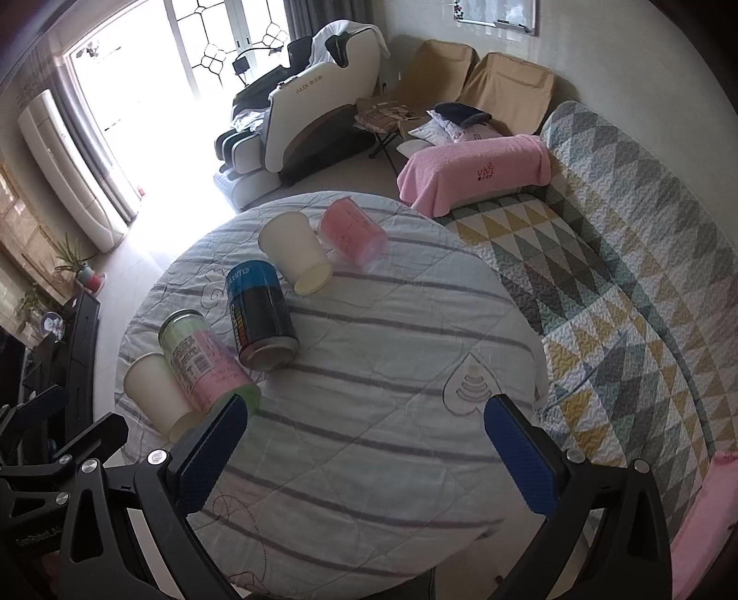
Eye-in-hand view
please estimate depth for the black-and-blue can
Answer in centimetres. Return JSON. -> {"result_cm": 26.9}
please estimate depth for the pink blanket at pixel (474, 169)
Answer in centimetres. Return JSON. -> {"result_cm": 78.3}
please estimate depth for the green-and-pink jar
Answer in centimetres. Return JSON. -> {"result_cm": 23.9}
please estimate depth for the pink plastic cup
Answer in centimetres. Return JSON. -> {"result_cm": 32.8}
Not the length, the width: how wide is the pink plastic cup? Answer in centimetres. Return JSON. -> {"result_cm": 6.0}
